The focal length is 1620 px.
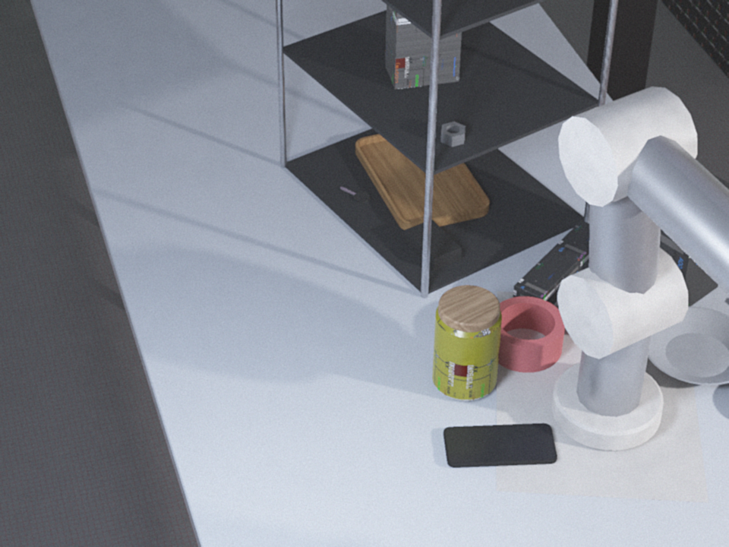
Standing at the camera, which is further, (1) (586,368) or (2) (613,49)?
(2) (613,49)

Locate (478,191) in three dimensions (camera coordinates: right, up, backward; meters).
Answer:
(0.176, 0.126, -2.498)

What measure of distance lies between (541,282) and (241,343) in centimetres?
43.1

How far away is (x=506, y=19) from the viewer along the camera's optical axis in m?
2.911

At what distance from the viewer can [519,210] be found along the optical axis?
247.9 cm

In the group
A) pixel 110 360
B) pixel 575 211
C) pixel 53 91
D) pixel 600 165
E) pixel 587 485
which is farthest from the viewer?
pixel 53 91

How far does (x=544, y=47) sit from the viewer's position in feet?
9.321

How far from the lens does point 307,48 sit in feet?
7.963

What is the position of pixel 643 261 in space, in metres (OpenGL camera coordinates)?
(0.335, 0.014, -1.952)

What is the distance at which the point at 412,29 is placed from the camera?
7.499 feet

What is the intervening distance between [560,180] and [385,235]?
314 millimetres

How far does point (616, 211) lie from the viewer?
1.912 meters

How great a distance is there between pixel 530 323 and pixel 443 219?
25.2 centimetres

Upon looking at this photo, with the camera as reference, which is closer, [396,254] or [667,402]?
[667,402]

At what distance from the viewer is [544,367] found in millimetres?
2217

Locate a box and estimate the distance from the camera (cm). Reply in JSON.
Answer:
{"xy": [439, 245], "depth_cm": 237.6}

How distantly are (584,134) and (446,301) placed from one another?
347 mm

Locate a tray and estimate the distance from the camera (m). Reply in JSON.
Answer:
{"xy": [409, 186], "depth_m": 2.518}

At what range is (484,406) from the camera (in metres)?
2.167
